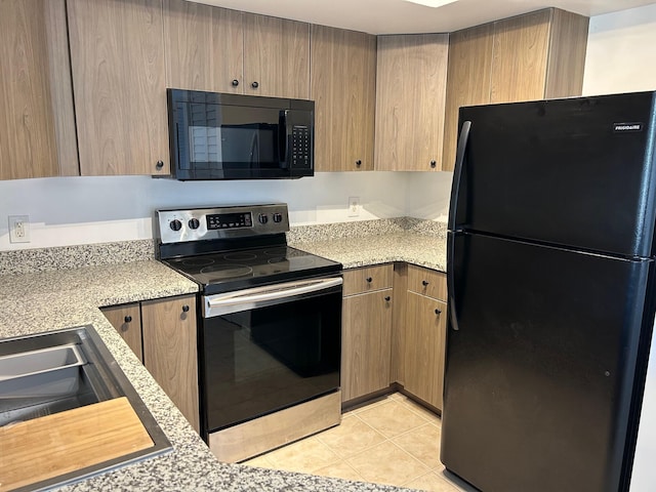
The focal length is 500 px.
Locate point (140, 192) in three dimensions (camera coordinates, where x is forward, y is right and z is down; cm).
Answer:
(249, -92, -27)

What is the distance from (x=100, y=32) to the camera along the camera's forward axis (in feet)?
6.72

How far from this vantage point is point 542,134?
5.68 feet

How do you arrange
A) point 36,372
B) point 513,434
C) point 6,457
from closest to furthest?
point 6,457 → point 36,372 → point 513,434

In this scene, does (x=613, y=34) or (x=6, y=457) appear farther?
(x=613, y=34)

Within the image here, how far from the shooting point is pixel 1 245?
2.19 m

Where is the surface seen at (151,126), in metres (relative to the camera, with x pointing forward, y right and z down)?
(2.22, -0.78, -0.52)

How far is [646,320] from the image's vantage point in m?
1.59

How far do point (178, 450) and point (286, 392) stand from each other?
154 centimetres

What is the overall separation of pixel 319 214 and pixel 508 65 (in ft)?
4.36

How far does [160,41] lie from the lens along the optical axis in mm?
2182

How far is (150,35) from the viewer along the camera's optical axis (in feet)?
7.07

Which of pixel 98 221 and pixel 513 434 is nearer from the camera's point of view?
pixel 513 434

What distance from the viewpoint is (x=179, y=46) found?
2232 mm

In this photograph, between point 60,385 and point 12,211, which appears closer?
point 60,385

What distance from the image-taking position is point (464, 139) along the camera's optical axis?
196 centimetres

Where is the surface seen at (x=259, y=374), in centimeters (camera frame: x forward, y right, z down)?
(234, -32, 60)

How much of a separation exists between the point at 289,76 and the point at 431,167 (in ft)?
3.09

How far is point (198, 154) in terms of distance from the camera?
2311 millimetres

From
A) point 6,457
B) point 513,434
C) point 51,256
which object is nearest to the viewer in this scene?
point 6,457

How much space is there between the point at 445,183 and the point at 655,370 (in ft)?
5.99

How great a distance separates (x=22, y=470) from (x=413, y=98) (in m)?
2.54

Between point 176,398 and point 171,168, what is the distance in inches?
40.0
